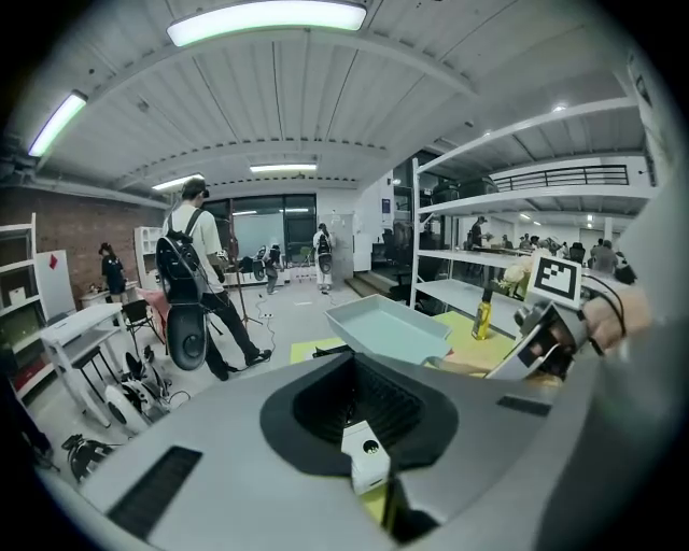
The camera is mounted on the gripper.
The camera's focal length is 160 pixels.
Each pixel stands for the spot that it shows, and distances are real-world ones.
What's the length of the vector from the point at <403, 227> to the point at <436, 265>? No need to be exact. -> Roughly 3.5 m in a straight line.
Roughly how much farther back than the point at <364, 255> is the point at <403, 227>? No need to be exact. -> It's 0.9 m farther away.
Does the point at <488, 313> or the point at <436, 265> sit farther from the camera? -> Probably the point at <436, 265>.
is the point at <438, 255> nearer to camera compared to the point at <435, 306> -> Yes
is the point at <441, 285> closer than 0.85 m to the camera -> No
